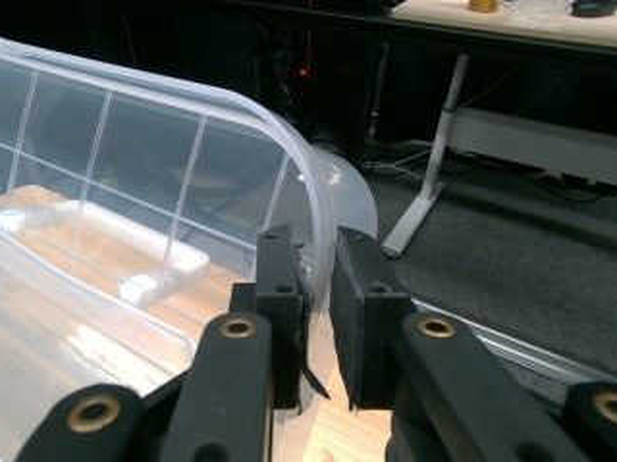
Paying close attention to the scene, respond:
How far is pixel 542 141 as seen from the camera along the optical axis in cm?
134.4

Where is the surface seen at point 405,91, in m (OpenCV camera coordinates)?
(0.407, -0.590, 1.799)

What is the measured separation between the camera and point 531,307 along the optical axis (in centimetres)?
128.1

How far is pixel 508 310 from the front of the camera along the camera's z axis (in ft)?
4.160

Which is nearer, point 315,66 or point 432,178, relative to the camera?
point 432,178

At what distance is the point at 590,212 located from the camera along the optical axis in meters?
1.650

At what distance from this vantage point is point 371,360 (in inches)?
3.18

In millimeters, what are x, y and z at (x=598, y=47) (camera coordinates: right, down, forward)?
(494, -315, 750)

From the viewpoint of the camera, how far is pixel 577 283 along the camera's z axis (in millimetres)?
1362

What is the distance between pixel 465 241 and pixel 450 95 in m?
0.496

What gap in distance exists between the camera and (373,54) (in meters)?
1.561

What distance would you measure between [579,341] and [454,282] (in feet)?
1.160

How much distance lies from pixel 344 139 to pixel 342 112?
11.1 cm

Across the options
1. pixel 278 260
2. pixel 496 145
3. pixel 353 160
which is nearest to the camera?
pixel 278 260

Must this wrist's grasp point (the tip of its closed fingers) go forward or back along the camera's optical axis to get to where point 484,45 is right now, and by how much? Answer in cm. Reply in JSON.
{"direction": "forward", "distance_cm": 68.7}

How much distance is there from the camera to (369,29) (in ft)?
2.891

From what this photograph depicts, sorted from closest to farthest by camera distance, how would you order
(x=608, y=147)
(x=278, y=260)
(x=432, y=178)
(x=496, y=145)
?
(x=278, y=260) → (x=608, y=147) → (x=496, y=145) → (x=432, y=178)

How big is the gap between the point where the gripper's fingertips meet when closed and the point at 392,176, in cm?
172.5

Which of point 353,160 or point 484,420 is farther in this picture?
point 353,160

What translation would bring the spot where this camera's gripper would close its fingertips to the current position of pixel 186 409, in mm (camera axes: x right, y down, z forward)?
(-16, 16, -60)

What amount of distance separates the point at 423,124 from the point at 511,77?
0.427m

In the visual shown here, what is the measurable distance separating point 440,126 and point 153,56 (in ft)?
3.259

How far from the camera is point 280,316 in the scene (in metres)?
0.079

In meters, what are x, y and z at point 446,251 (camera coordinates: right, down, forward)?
(0.463, 0.069, 1.456)

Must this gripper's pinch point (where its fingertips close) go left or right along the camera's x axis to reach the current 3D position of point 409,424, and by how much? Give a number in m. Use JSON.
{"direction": "right", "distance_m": 0.017}

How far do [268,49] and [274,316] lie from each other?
5.342ft

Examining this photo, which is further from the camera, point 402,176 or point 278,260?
point 402,176
